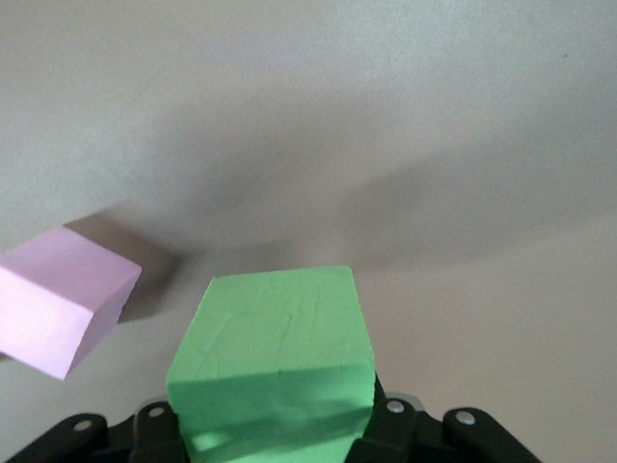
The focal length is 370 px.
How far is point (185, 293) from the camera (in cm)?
27.3
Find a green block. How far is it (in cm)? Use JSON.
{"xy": [271, 378], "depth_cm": 10.2}
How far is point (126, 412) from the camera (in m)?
0.323
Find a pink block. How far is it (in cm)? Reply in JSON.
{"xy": [67, 286], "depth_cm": 21.7}
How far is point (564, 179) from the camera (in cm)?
22.8
